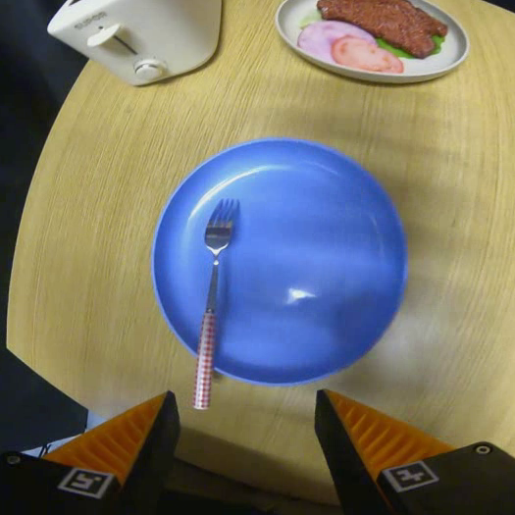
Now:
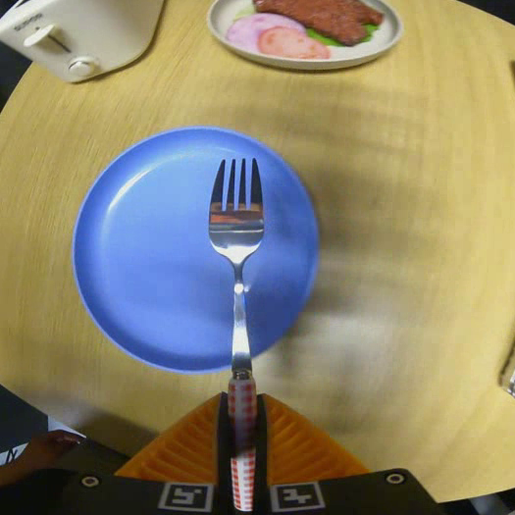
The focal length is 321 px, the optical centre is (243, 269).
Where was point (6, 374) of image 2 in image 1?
[65, 379]
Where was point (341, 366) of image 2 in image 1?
[415, 376]
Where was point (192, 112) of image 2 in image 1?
[271, 121]
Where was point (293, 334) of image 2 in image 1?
[374, 349]
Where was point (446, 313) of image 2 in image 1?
[513, 328]
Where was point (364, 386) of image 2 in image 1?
[435, 394]
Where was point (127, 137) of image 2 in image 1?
[203, 144]
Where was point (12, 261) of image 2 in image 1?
[78, 266]
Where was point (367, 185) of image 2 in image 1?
[447, 202]
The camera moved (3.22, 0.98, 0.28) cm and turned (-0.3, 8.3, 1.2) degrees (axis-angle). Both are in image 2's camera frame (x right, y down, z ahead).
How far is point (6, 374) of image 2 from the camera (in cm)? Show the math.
Match in image 1: (65, 379)
Lens distortion: too large to triangulate
Estimated depth ≈ 32.2 cm
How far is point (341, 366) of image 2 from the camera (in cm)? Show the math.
Match in image 1: (415, 376)
Lens distortion: too large to triangulate
Estimated depth ≈ 24.0 cm
